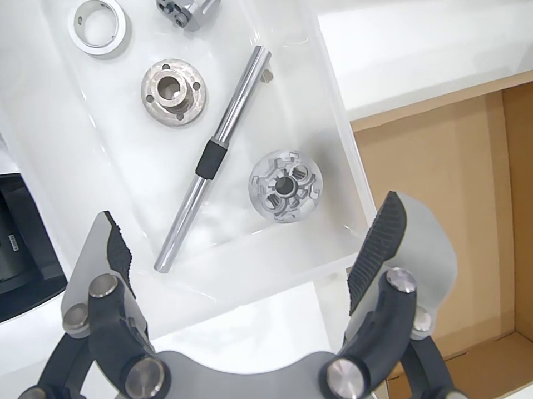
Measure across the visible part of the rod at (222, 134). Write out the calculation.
Physical size ≈ 23.6 cm
Edge pixels: (159, 272), (263, 47)
Size in the image = sqrt((263 - 159)^2 + (272 - 47)^2) = 248 px
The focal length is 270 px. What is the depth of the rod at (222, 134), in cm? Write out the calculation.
Distance = focal length * physical size / size in the image = 270 * 23.6 / 248 = 25.7 cm
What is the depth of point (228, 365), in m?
0.293
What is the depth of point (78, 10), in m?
0.219
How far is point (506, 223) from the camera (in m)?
0.291
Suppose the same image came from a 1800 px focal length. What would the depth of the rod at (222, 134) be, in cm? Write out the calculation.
Distance = focal length * physical size / size in the image = 1800 * 23.6 / 248 = 171.3 cm
